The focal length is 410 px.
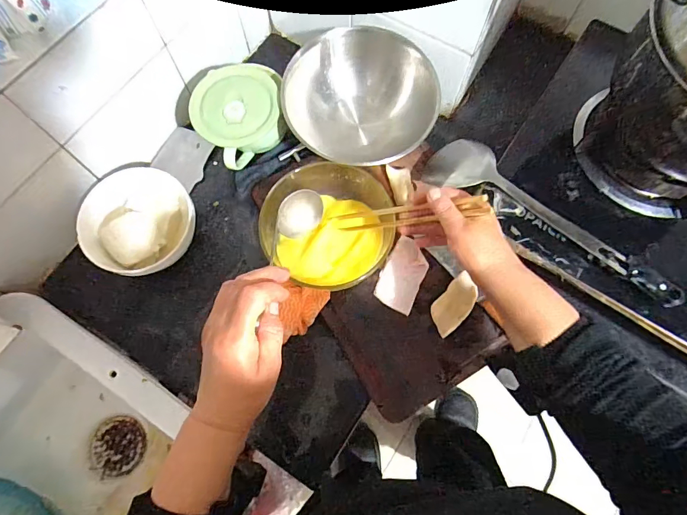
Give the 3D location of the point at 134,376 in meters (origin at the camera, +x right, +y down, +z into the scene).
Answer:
(-0.271, 0.154, 0.528)

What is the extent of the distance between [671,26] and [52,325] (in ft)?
2.524

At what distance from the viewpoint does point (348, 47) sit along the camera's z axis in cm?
56.0

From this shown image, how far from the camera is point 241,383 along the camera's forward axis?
320 millimetres

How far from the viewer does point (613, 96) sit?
52.1 cm

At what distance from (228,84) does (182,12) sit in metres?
0.170

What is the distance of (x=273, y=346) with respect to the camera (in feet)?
1.107

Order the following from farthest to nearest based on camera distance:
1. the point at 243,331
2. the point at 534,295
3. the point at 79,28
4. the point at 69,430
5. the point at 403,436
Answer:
the point at 403,436, the point at 69,430, the point at 79,28, the point at 534,295, the point at 243,331

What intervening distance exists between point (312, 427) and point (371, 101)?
507mm

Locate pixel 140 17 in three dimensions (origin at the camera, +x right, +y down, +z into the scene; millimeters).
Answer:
(-265, -314, 531)

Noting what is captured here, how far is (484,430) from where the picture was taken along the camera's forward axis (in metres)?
1.163

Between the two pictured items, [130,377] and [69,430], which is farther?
[69,430]

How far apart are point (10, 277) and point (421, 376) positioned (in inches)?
23.05

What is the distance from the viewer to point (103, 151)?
1.921 ft

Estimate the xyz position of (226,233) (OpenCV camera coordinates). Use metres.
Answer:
(-0.184, -0.038, 0.638)

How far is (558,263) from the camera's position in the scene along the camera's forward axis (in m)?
0.516

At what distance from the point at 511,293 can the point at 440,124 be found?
1.372ft

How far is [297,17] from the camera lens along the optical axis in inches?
28.37

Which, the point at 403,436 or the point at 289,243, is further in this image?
the point at 403,436

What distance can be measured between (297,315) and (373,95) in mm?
374

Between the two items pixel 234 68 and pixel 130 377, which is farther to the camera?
pixel 234 68

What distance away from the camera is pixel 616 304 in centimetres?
50.4

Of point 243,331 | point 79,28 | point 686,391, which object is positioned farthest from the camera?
point 686,391
